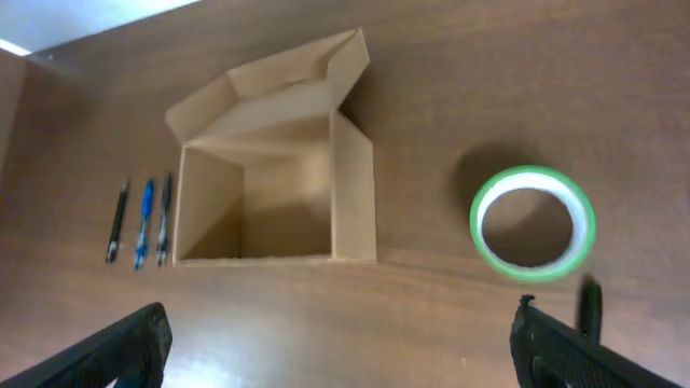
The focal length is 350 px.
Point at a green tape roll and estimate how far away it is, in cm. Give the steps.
Position in the image: (525, 177)
Edge pixels: (533, 166), (533, 281)
Size in the image = 281 − 166 = 115 px
True size ≈ 9.2 cm
Distance from the camera = focal length × true size / size in the image = 350 × 9.2 / 115 = 28.0 cm
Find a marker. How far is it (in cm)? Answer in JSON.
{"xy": [111, 254], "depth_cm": 56.6}
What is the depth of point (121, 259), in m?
0.557
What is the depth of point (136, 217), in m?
0.560
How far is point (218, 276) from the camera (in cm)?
46.6
